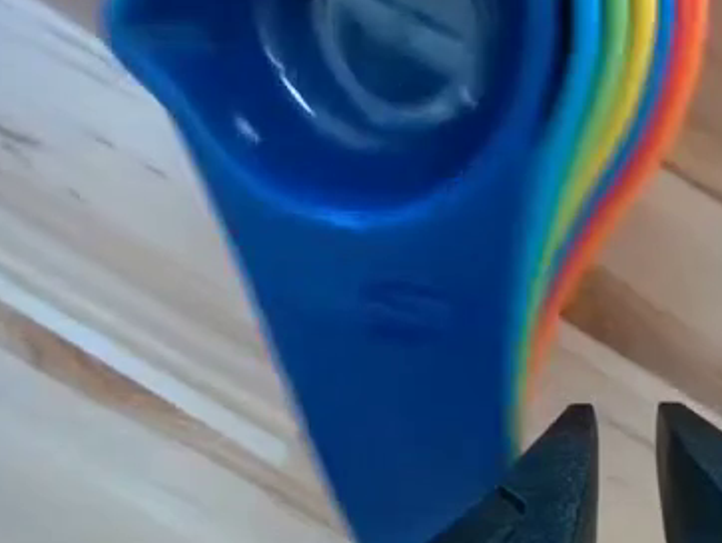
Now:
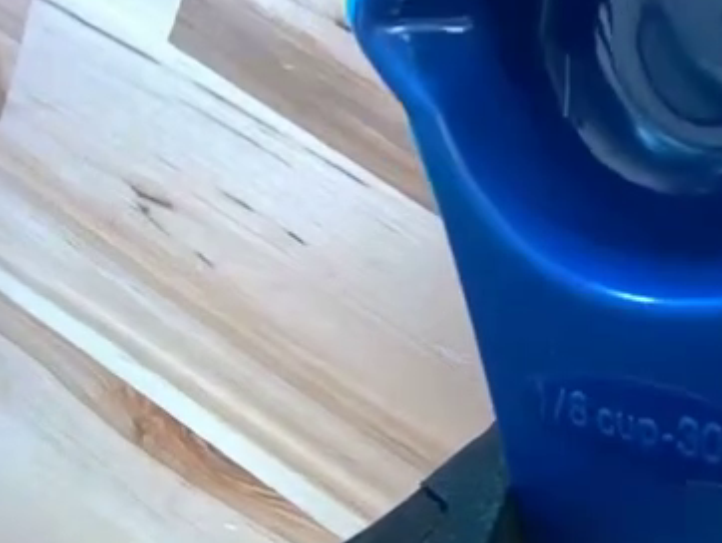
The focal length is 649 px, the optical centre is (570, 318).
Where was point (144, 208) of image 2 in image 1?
[11, 147]
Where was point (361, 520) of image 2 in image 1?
[243, 422]
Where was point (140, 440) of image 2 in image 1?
[37, 361]
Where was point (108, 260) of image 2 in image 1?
out of view
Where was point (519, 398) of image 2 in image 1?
moved
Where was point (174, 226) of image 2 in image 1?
[42, 164]
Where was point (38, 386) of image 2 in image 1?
out of view
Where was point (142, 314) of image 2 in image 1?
[24, 246]
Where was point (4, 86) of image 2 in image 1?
out of view
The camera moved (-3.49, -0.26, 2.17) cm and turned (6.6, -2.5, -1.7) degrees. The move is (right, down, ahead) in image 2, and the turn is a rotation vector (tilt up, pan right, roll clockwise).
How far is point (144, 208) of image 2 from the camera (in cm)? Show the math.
Same point in image 1: (11, 147)
Lens distortion: too large to triangulate
Depth ≈ 16.4 cm
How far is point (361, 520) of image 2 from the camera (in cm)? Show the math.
Same point in image 1: (243, 422)
Lens distortion: small
Corrected for the turn = (243, 422) rotated by (-6.6, 2.5, 1.7) degrees = (266, 488)
Shift in x = 266 - 361 = -95 px
Pixels from centre = 266 - 570 = -304 px
Depth = (focal length × move right - pixels from centre × move ahead) / shift = (649 × (-3.49) - (-304) × 2.17) / (-95) = (-2265.01 - (-659.68)) / (-95) = -1605.33 / (-95) = 16.9 cm
